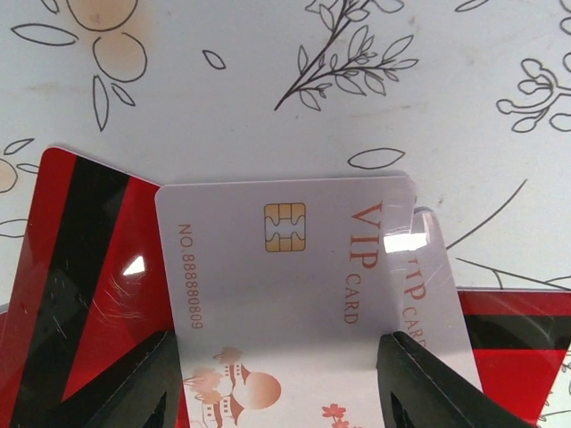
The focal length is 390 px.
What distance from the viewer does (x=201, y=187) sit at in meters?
0.080

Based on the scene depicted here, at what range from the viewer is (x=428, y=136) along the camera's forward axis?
0.078 metres

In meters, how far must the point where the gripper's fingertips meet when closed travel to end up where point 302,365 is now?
0.007

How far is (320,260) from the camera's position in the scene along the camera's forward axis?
0.086 metres

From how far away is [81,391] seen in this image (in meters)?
0.063

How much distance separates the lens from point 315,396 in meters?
0.102

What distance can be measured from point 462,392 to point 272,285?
4.2 centimetres

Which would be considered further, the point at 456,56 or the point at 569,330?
the point at 569,330

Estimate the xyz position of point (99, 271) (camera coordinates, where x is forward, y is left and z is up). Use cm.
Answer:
(8.7, 4.3, -1.3)

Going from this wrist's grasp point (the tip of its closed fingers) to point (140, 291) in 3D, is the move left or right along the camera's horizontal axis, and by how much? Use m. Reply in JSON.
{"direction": "left", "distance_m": 0.033}

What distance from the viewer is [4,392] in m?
0.101

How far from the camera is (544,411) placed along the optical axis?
11.3 cm

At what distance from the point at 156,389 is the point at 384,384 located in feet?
0.178

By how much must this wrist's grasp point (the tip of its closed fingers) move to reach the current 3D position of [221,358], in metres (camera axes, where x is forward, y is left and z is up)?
(0.001, 0.015, -0.002)

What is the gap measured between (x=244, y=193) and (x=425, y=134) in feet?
0.126

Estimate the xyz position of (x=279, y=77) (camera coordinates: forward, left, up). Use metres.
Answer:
(0.072, 0.001, 0.026)

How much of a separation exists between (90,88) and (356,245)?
62mm

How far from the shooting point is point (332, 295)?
0.090 m

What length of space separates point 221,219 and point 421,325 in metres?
0.055

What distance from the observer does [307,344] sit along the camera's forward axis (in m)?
0.095

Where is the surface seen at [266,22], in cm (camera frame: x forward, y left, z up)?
(6.8, 0.3, 3.4)

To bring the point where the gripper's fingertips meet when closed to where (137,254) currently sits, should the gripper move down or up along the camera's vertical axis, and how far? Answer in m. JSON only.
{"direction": "up", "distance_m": 0.025}

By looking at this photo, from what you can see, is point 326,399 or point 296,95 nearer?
point 296,95

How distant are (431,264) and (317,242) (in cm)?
2.7

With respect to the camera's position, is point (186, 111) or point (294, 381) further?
point (294, 381)
